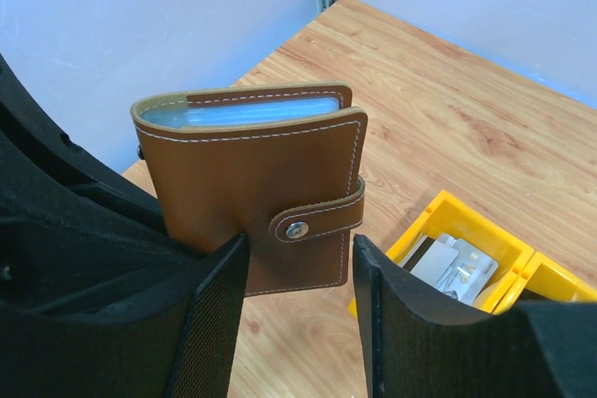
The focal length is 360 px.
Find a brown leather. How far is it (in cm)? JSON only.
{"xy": [251, 178], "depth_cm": 12.3}
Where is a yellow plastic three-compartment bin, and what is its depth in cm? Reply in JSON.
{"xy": [526, 271], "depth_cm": 37.4}
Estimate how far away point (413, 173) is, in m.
0.533
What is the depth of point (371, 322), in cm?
9.9
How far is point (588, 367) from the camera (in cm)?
3.0
